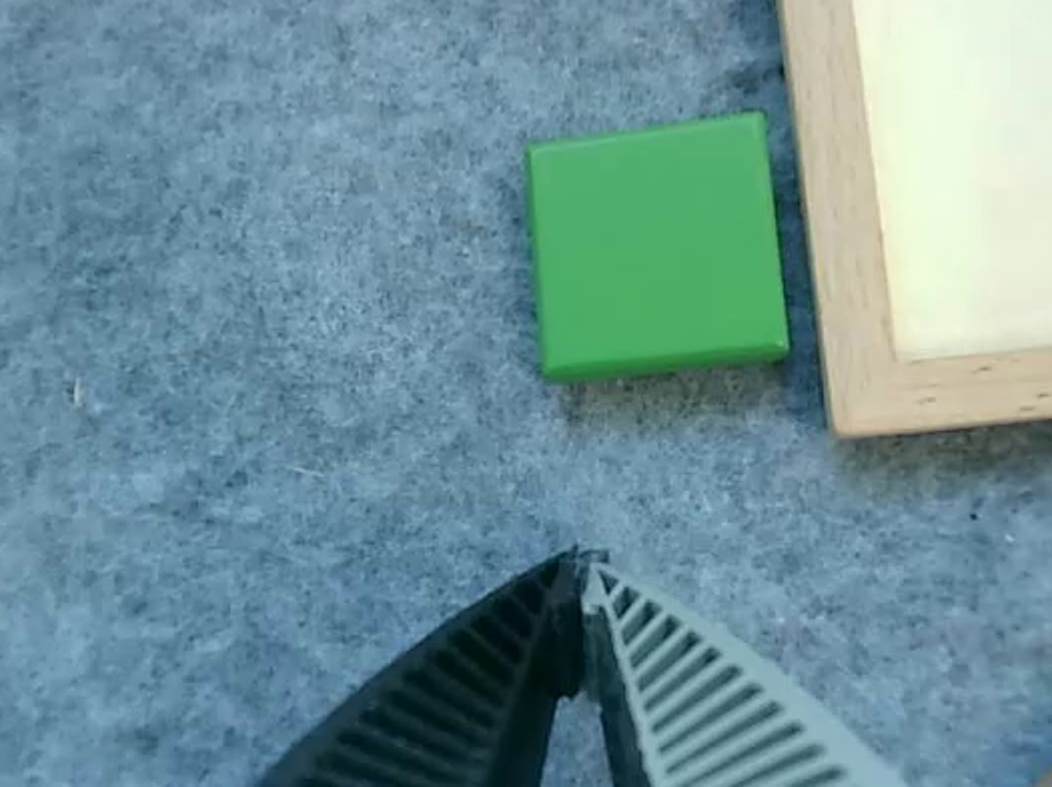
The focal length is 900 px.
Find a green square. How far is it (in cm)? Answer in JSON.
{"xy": [652, 223], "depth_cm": 12.4}
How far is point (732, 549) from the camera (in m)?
0.128
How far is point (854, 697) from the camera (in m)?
0.125
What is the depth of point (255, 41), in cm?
14.4
